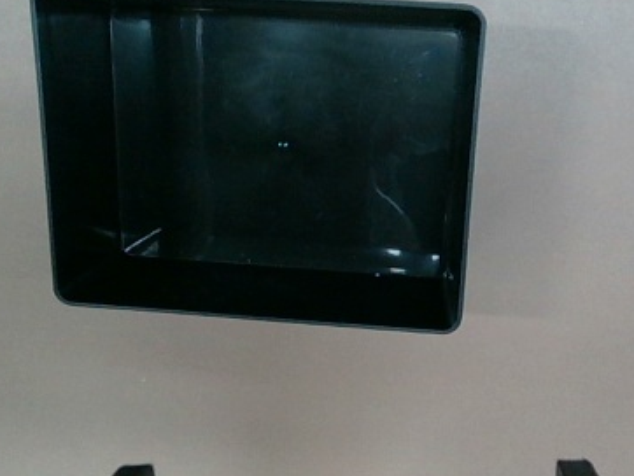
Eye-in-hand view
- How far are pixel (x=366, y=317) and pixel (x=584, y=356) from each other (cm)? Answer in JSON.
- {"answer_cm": 22.2}
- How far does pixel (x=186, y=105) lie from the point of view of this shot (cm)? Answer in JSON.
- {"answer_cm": 60.9}
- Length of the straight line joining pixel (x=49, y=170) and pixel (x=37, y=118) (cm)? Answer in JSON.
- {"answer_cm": 11.6}
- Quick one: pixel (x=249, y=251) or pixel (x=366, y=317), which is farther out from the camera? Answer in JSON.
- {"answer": "pixel (x=249, y=251)"}
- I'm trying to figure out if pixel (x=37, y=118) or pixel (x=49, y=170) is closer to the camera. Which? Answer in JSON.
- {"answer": "pixel (x=49, y=170)"}
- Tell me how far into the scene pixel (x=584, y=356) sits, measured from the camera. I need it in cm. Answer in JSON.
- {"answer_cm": 60.2}
